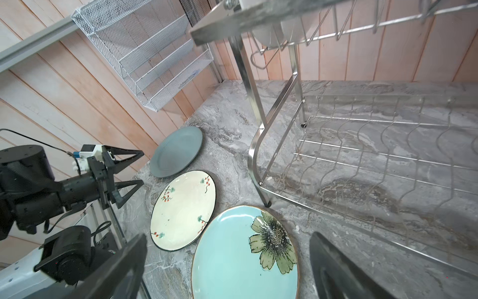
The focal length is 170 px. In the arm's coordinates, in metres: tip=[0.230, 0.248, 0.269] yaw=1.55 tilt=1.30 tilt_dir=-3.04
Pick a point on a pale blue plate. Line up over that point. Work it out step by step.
Pale blue plate: at (233, 258)
Spot straight below the gripper: below the picture
Error right in the picture ≈ -0.101 m
Error up in the picture ≈ 0.062 m
Picture right, in the arm's axes = (cos(yaw), sin(yaw)) = (cos(1.55), sin(1.55)) = (0.021, 1.000)
Picture up, in the arm's axes = (-sin(yaw), cos(yaw)) = (-1.000, 0.021)
Move = error right × picture right + error up × picture up = -0.101 × (0.021, 1.000) + 0.062 × (-1.000, 0.021) = (-0.064, -0.100) m
New position = tip + move = (0.230, 0.248) + (-0.064, -0.100) = (0.166, 0.148) m
Distance to move = √((-0.064)² + (-0.100)²) = 0.119 m
Lined up before the move (within 0.02 m)? 0.119 ≥ 0.02, so no
